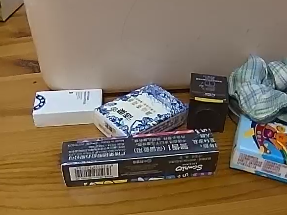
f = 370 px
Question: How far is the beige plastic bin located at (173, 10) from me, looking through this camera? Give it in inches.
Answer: 10.7 in.

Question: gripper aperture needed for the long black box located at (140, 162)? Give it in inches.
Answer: 1.3 in.

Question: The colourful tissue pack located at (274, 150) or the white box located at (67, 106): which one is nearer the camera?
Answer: The colourful tissue pack.

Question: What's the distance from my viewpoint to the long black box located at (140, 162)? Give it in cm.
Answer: 26.1 cm.

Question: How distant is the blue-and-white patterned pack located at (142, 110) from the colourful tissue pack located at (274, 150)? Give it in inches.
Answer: 4.3 in.

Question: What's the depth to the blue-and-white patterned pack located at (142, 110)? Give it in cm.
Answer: 29.4 cm.

